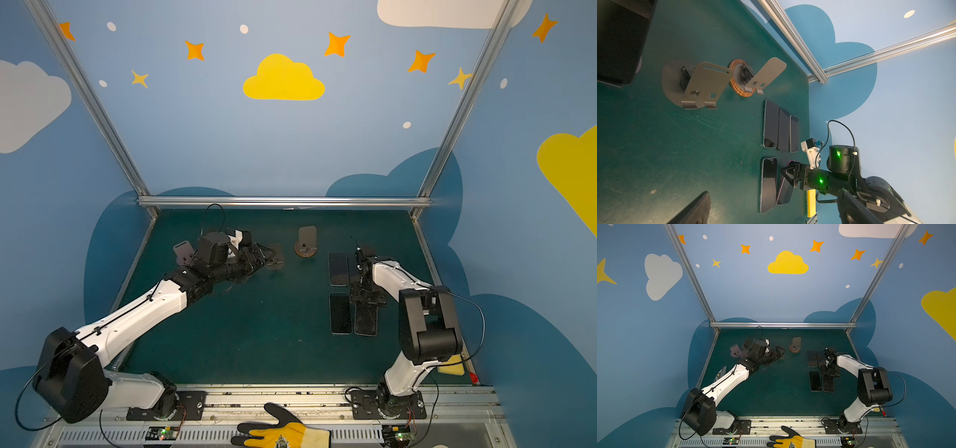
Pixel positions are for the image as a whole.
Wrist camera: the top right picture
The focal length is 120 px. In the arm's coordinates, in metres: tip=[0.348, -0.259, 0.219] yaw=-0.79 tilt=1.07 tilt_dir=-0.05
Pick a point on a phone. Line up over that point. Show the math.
Phone: at (784, 191)
Where the gripper would land: (676, 169)
Gap right in the image: about 0.322 m
Gap up in the image: about -0.109 m
Image right, in the arm's axes = (cos(yaw), sin(yaw)) = (cos(-0.79), sin(-0.79)) = (0.704, -0.710)
Image up, in the arm's axes = (-sin(yaw), cos(yaw)) = (0.710, 0.704)
Move = gap right * image right + gap up * image up = 0.322 * (0.704, -0.710) + (-0.109) * (0.710, 0.704) = (0.149, -0.305) m
Goal = tip + move = (0.348, -0.259) + (0.149, -0.305) = (0.497, -0.564) m
Distance to move = sqrt(0.149^2 + (-0.305)^2) = 0.339 m
Lined up before moving (within 0.02 m)? 0.339 >= 0.02, so no
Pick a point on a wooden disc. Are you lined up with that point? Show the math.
Wooden disc: at (736, 88)
Where the gripper would land: (676, 169)
Gap right in the image: about 0.104 m
Gap up in the image: about 0.170 m
Image right, in the arm's axes = (cos(yaw), sin(yaw)) = (cos(-0.79), sin(-0.79)) = (0.704, -0.710)
Image up, in the arm's axes = (-sin(yaw), cos(yaw)) = (0.710, 0.704)
Move = gap right * image right + gap up * image up = 0.104 * (0.704, -0.710) + 0.170 * (0.710, 0.704) = (0.194, 0.046) m
Goal = tip + move = (0.348, -0.259) + (0.194, 0.046) = (0.542, -0.213) m
Distance to move = sqrt(0.194^2 + 0.046^2) = 0.199 m
Lined up (within 0.02 m)? 0.199 >= 0.02, so no
